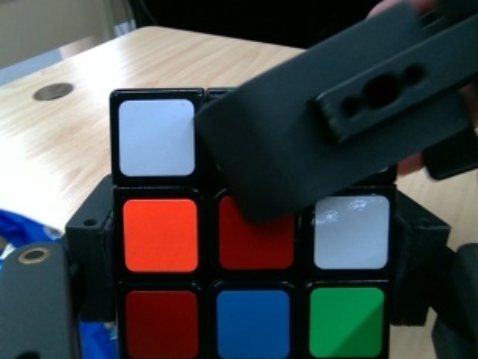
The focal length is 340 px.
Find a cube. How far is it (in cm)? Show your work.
Position in the image: (254, 232)
Opposite edges: (113, 227), (393, 224)
Apparent size = √((393 - 113)² + (227 - 224)²) = 280 px
Actual size ≈ 5.9 cm
Depth = focal length · actual size / apparent size = 340 · 5.9 / 280 = 7.2 cm
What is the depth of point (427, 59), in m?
0.061
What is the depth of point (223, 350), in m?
0.075
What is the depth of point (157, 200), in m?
0.072
